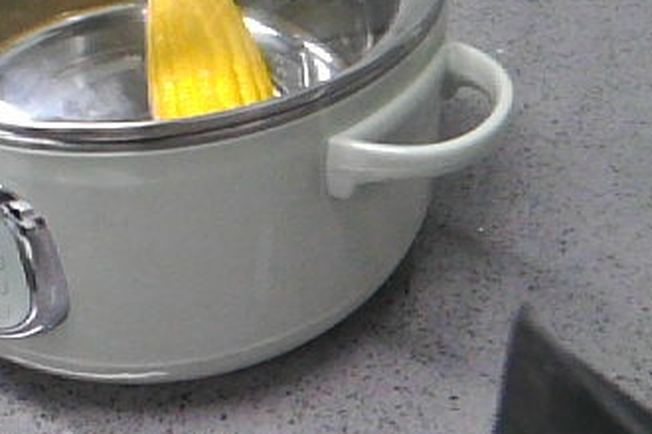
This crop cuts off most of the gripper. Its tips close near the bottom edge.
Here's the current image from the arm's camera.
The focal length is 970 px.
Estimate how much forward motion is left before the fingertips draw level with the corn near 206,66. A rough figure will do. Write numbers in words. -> twenty-eight centimetres
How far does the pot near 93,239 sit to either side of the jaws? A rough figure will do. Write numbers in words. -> left: three centimetres
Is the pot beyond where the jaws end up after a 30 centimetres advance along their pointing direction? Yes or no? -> no
